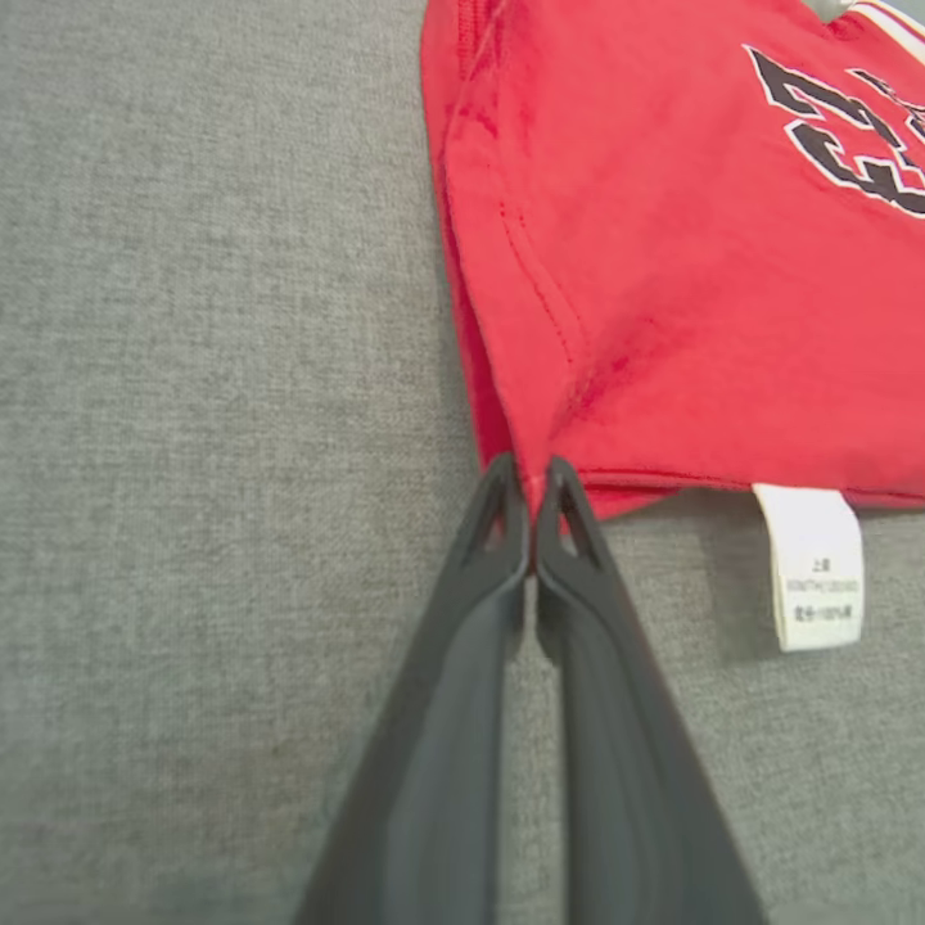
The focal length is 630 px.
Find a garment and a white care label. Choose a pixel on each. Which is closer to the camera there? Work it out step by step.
Garment: pixel (804, 284), depth ≈ 18.2 cm
White care label: pixel (816, 554), depth ≈ 11.9 cm
Compare the depths: 11.9 < 18.2
Closer: white care label
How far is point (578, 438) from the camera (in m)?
0.12
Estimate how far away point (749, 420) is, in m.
0.14
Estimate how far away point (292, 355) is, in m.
0.12
